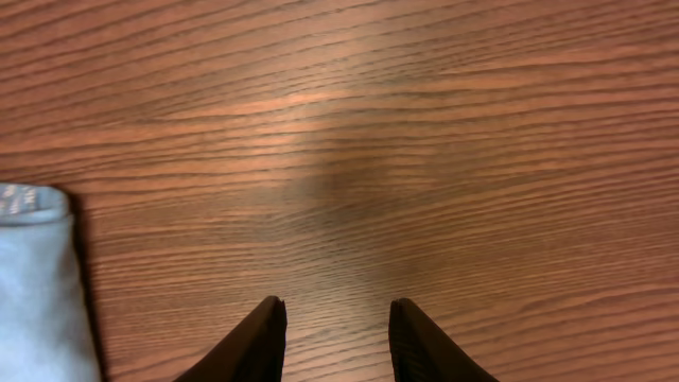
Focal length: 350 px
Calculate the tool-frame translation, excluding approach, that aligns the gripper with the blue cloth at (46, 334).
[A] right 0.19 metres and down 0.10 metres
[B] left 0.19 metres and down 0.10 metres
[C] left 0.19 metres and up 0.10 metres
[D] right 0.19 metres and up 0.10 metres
B
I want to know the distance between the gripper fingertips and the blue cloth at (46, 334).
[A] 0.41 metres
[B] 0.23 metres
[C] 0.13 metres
B
